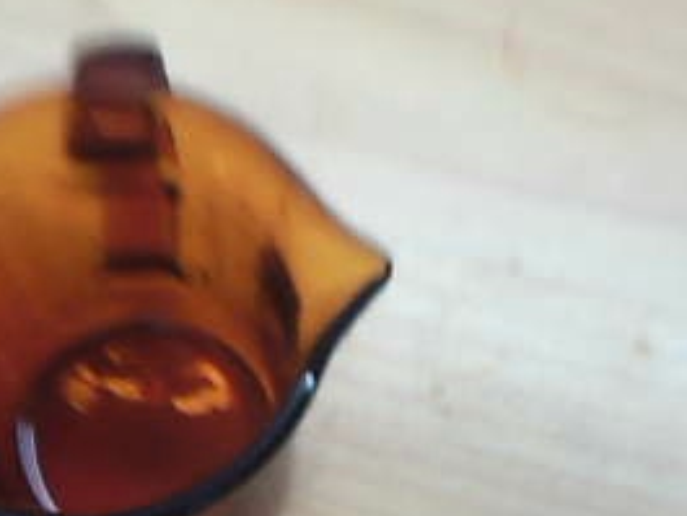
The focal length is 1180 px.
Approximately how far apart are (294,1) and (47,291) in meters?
0.084

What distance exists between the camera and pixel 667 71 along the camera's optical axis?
0.749ft

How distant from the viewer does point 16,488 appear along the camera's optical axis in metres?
0.182

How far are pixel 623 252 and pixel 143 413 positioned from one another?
89mm

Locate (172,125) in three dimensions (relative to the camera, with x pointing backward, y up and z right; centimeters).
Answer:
(-15.1, 1.7, -2.2)

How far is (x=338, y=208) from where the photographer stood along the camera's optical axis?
0.214 metres

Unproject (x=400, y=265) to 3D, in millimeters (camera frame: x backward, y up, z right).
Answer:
(-211, -1, 10)

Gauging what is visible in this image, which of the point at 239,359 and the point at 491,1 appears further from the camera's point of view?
the point at 491,1

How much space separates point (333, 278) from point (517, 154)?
3.42 inches

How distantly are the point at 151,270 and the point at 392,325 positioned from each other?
1.75 inches

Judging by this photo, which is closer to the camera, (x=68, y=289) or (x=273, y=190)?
(x=273, y=190)

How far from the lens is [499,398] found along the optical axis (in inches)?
7.95

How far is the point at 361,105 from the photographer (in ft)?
0.732

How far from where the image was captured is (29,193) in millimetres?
153

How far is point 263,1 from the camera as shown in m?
0.231

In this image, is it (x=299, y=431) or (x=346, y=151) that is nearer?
(x=299, y=431)

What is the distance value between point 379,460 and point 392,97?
7.0 cm

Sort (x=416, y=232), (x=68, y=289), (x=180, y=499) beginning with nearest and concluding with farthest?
1. (x=180, y=499)
2. (x=68, y=289)
3. (x=416, y=232)

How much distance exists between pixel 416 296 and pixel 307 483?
0.125 ft

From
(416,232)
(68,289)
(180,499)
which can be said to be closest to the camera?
(180,499)

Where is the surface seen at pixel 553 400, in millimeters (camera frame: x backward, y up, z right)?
(-202, -24, 35)

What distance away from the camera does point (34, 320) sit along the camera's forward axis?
18.2cm

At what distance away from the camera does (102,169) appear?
159mm
